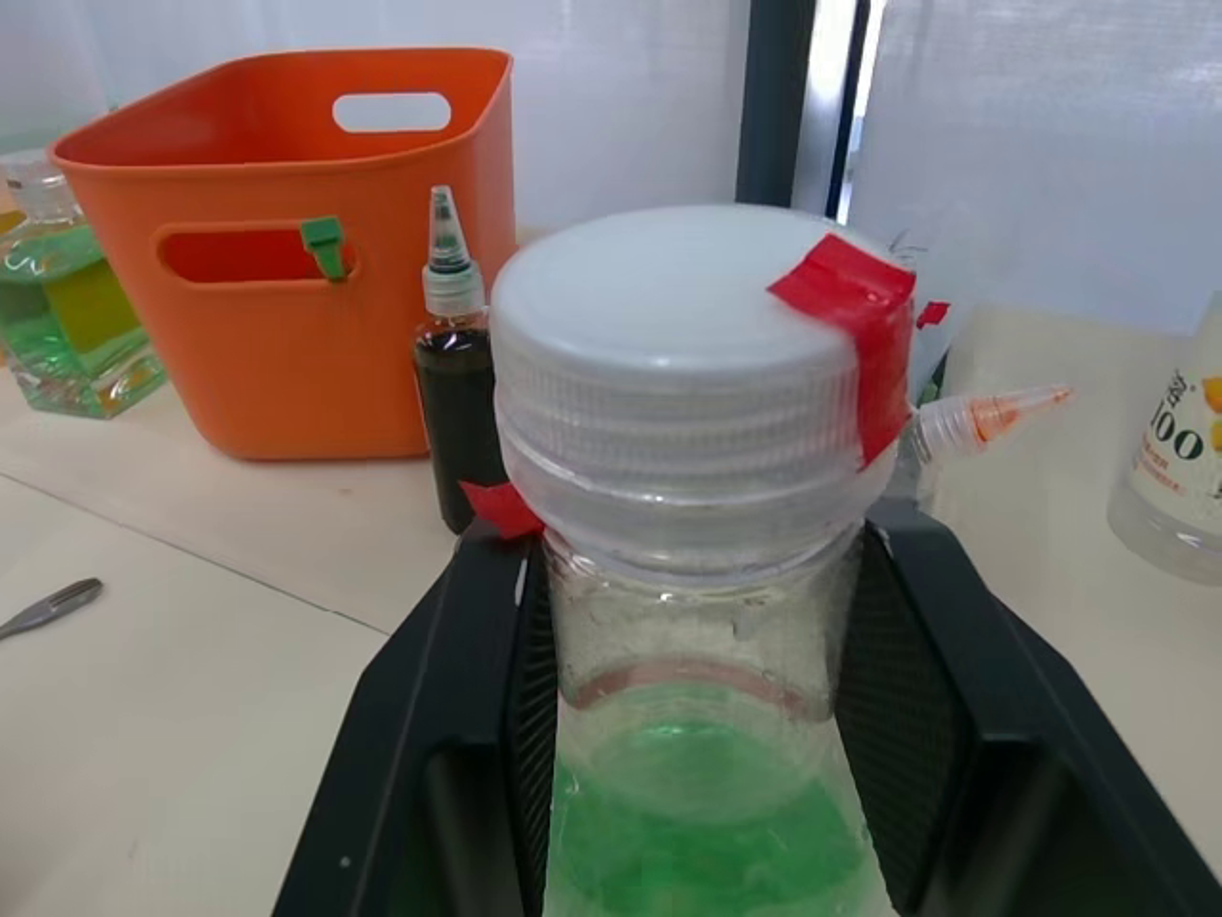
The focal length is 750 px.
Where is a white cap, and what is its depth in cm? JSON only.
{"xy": [676, 411], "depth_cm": 5.7}
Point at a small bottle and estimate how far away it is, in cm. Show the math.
Pixel: (961, 425)
Opposite edges: (949, 397), (984, 449)
Size in the image = √((984 - 949)² + (449 - 397)²) = 63 px
Real size ≈ 2.1 cm
Depth = focal length × real size / size in the image = 750 × 2.1 / 63 = 25.0 cm
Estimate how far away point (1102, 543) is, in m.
0.326
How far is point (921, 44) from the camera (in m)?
0.563
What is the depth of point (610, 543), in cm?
6.6
